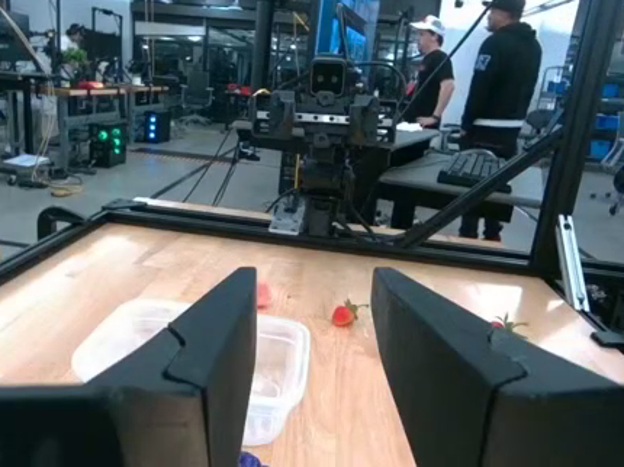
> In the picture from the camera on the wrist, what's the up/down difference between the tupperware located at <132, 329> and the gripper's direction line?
The tupperware located at <132, 329> is 8.5 inches down.
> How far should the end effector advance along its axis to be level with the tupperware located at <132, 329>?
About 11.9 inches, forward only.
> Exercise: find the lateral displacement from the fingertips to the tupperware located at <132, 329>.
Something like 6.0 inches left.
